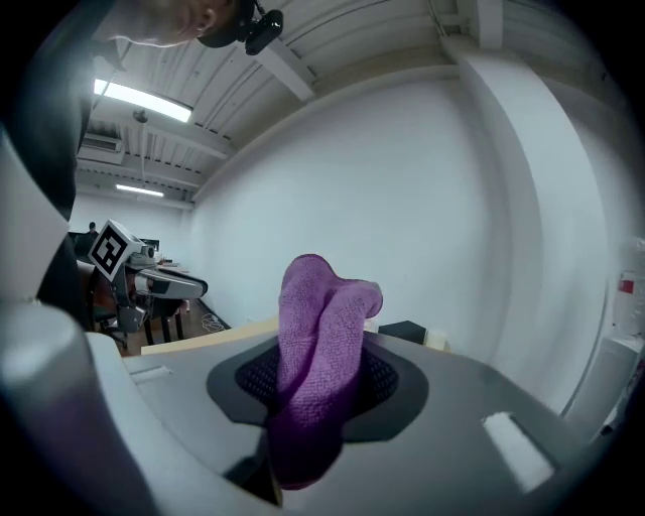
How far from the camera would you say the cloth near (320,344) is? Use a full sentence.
In this image, the depth of the cloth near (320,344) is roughly 7.4 cm.

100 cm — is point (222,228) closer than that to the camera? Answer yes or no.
No

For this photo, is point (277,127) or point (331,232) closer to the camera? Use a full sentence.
Of point (277,127) and point (331,232), the lower depth value goes to point (331,232).

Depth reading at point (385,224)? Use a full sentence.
Point (385,224) appears at a camera distance of 85.8 cm.

